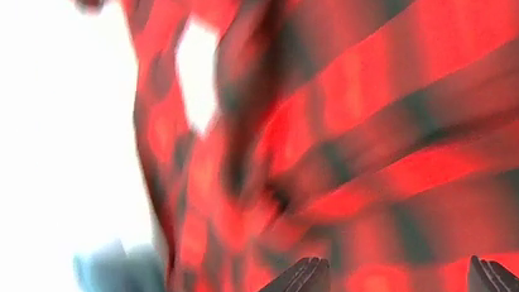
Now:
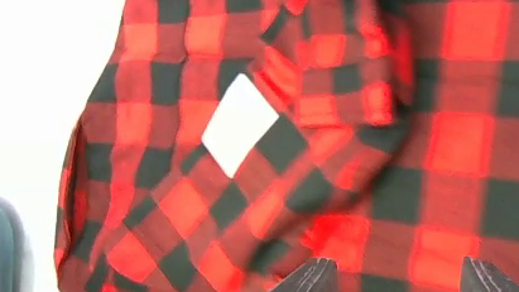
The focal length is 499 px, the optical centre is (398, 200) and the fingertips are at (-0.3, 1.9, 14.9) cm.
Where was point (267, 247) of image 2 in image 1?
[238, 165]
